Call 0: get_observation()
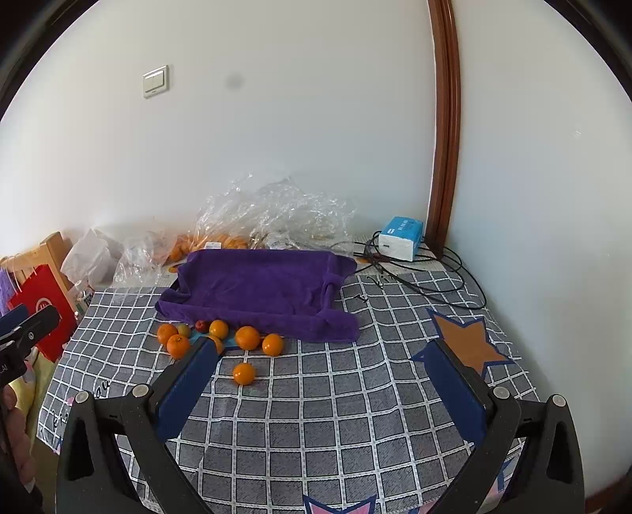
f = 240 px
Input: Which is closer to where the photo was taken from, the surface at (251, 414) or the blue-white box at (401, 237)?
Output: the surface at (251, 414)
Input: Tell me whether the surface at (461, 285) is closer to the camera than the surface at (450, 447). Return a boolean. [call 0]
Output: false
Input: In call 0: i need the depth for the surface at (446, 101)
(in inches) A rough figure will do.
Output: about 19 inches
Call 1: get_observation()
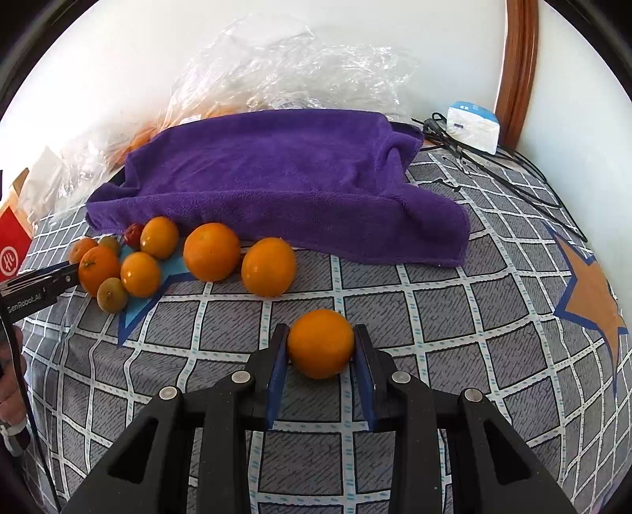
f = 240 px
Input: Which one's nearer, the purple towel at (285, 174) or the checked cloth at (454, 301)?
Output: the checked cloth
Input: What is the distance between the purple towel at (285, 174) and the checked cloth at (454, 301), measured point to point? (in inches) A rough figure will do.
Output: about 7 inches
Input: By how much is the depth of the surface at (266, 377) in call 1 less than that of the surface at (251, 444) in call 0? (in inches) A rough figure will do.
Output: 6 inches
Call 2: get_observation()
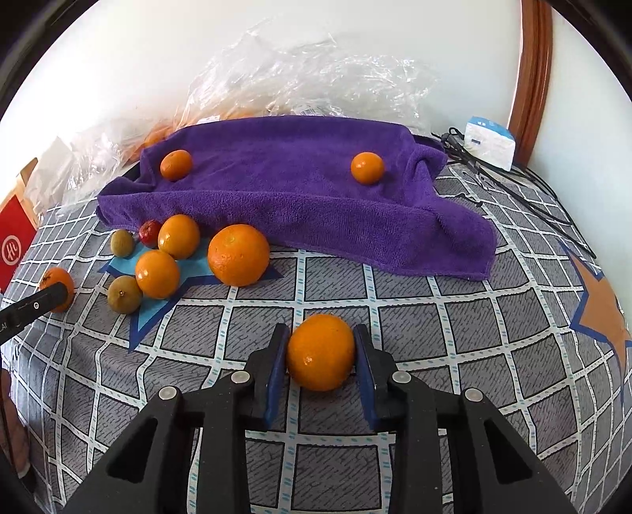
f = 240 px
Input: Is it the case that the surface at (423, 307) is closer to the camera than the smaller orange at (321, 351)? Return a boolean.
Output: false
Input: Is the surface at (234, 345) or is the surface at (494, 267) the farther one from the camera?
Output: the surface at (494, 267)
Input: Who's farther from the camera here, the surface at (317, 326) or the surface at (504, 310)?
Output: the surface at (504, 310)
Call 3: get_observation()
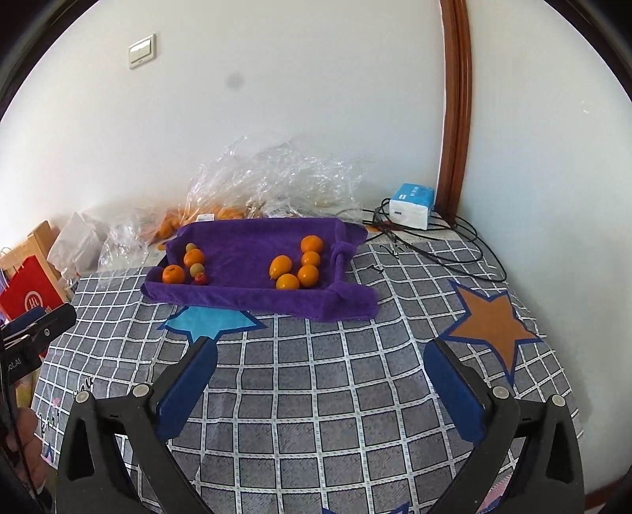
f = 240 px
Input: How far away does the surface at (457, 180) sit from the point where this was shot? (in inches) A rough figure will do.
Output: about 22 inches
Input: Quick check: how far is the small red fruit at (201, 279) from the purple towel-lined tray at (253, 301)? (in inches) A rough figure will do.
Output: about 5 inches
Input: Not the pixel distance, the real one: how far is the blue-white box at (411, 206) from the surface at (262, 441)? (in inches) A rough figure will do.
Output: about 19 inches
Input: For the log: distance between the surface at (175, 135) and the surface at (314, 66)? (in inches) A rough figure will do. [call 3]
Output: about 15 inches
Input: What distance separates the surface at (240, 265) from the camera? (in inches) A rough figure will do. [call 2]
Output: about 5 inches
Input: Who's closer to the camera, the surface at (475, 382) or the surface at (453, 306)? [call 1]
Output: the surface at (475, 382)
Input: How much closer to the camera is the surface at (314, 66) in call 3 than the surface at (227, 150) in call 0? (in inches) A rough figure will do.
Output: 5 inches
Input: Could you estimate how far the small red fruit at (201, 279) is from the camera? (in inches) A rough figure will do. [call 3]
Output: about 14 inches
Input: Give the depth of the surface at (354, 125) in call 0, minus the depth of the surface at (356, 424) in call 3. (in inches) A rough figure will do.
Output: 13 inches
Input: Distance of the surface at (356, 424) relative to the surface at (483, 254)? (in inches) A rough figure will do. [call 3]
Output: about 17 inches
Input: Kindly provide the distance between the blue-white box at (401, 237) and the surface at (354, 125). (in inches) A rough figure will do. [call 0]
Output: about 13 inches
